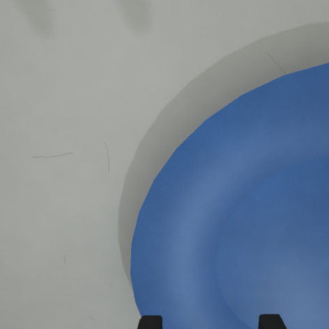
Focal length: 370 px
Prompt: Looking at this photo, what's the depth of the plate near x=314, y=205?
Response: That's 8.0 in.

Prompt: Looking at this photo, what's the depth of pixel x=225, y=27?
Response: That's 6.9 in.

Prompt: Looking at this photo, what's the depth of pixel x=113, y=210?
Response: That's 8.4 in.

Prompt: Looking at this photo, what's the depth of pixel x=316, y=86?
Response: That's 6.7 in.

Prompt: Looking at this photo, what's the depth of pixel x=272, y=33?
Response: That's 6.9 in.

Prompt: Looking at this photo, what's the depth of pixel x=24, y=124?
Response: That's 7.7 in.

